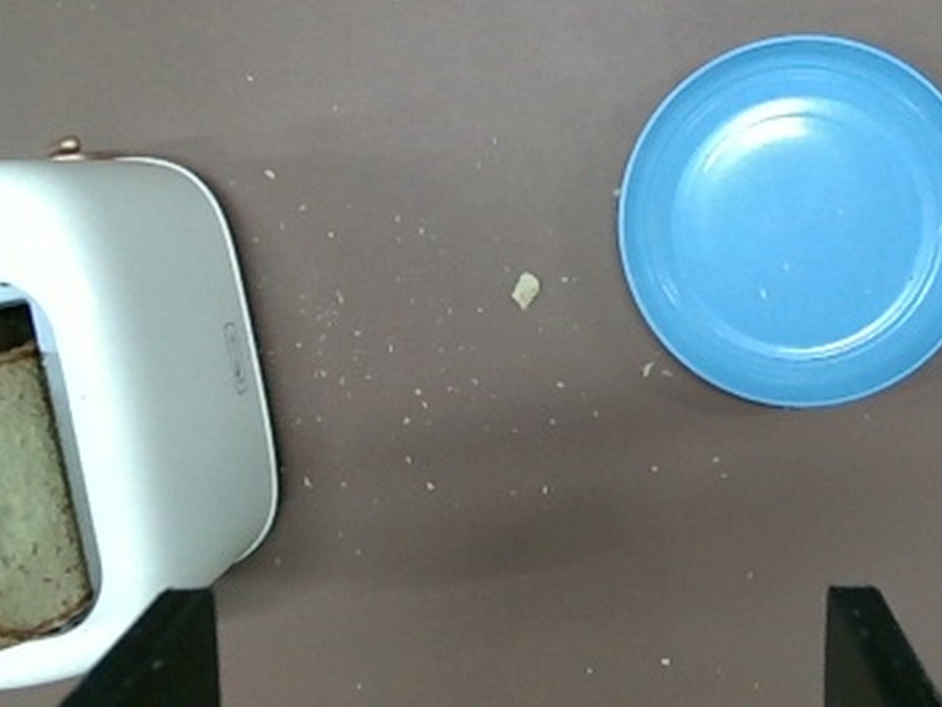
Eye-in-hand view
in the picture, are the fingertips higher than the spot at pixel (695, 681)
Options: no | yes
yes

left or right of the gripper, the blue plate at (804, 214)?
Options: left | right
right

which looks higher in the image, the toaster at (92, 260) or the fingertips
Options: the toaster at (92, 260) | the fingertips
the toaster at (92, 260)

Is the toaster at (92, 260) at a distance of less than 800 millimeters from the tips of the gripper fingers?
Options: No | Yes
Yes

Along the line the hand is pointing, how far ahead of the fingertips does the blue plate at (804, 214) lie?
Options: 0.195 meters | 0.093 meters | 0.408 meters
0.408 meters

